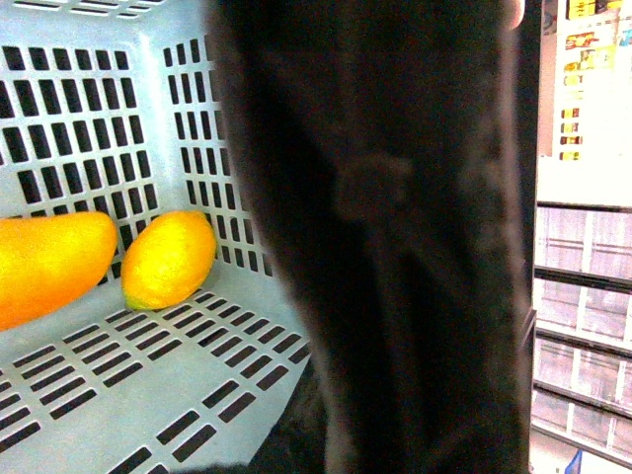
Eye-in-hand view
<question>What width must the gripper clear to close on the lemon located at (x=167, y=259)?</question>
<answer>About 0.071 m</answer>
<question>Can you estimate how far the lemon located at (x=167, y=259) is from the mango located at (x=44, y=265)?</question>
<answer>About 0.076 m</answer>
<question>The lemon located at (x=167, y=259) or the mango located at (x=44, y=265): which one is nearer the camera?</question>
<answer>The mango</answer>
